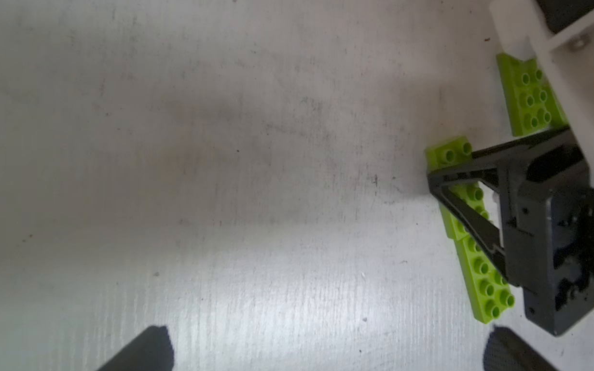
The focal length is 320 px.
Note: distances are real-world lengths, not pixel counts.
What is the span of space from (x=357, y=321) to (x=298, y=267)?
5.2 centimetres

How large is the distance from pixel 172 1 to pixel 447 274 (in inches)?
9.18

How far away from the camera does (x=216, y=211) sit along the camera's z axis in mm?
177

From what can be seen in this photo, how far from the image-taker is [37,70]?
0.152 meters

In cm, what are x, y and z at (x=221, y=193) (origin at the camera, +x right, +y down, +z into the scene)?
(-3.9, 0.4, 17.8)

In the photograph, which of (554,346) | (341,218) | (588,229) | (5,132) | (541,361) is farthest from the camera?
(554,346)

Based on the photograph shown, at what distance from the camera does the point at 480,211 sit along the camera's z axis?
8.58 inches

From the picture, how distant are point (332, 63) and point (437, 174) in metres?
0.096

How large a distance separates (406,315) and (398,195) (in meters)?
0.075

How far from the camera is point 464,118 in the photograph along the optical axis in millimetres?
225

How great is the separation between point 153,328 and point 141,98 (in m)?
0.109

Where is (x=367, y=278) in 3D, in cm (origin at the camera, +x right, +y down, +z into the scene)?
(4.6, 5.5, 20.6)

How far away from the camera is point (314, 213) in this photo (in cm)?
19.4

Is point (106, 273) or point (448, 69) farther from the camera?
point (448, 69)

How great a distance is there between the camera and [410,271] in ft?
0.709

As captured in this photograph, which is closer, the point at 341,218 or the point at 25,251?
the point at 25,251

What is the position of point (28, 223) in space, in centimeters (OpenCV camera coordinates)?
(-11.6, 1.5, 15.5)

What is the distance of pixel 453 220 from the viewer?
21.8 cm

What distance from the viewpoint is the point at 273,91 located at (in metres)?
0.183

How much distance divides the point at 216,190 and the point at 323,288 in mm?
83

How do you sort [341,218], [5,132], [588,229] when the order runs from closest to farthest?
[588,229], [5,132], [341,218]

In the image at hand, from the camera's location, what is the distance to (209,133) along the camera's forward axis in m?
0.174

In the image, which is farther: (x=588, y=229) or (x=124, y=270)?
(x=124, y=270)
